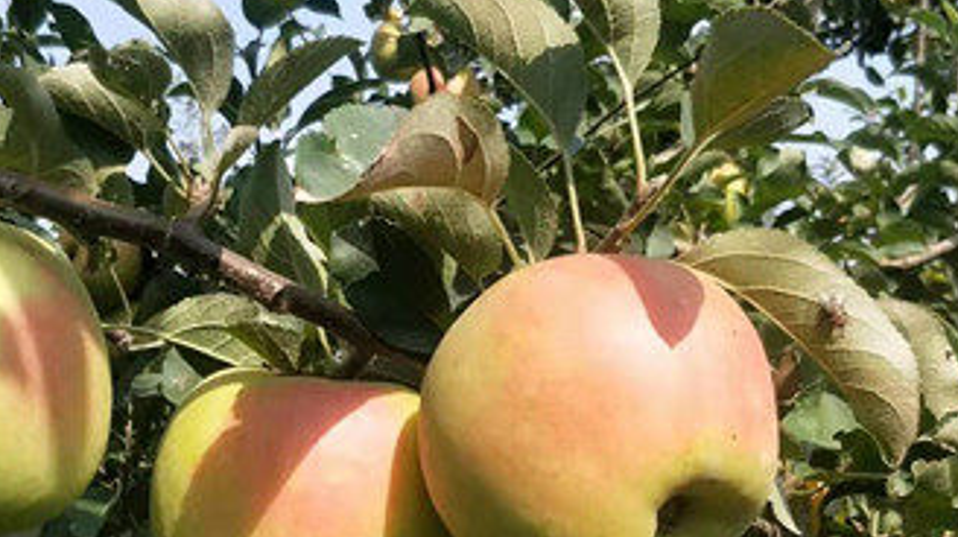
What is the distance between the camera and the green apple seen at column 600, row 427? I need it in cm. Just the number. 42
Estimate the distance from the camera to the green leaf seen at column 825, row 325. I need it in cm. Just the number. 43
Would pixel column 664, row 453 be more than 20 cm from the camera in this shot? yes
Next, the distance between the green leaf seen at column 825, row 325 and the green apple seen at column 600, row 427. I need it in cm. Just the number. 6
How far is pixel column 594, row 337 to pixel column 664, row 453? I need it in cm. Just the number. 3
